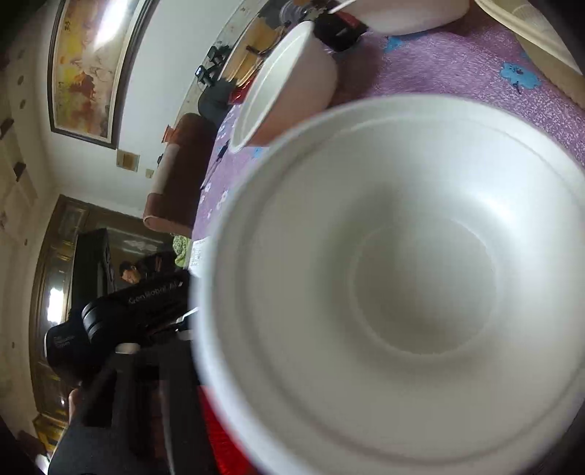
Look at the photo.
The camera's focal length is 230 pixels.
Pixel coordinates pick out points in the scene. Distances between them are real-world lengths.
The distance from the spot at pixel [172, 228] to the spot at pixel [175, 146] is 1.9 ft.
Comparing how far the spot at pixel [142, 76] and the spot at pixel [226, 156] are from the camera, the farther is the spot at pixel [142, 76].
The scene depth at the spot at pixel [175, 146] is 4.3 ft.
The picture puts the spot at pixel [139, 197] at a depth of 8.2 ft.
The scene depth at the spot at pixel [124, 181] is 7.1 ft.
